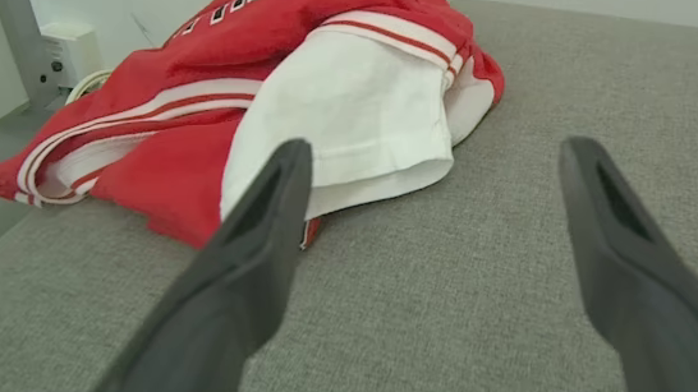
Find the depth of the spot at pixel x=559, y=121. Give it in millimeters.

319 millimeters

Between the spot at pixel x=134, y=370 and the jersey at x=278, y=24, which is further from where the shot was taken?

the jersey at x=278, y=24

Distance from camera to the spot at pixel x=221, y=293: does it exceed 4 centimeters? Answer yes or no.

yes

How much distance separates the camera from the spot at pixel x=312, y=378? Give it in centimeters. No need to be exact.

23 centimeters

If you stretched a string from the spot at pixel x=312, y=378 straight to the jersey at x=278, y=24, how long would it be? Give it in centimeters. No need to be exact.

15 centimeters

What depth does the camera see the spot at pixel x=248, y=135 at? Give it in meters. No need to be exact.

0.24 meters

